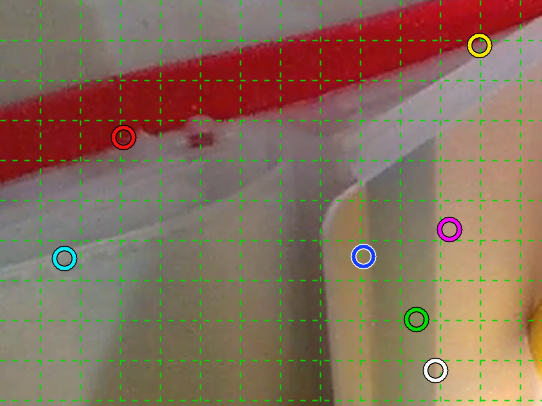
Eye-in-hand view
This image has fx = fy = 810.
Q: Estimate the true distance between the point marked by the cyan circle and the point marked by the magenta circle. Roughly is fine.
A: 0.05 metres
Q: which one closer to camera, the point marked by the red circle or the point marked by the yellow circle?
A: the point marked by the red circle
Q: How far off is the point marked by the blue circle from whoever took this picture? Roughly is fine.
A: 0.09 metres
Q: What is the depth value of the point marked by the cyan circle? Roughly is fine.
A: 0.07 metres
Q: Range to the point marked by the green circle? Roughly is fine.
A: 0.10 metres
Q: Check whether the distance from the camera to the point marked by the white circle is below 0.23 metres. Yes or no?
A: yes
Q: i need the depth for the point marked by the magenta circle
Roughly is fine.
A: 0.10 metres
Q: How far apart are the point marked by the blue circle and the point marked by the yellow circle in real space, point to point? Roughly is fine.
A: 0.03 metres
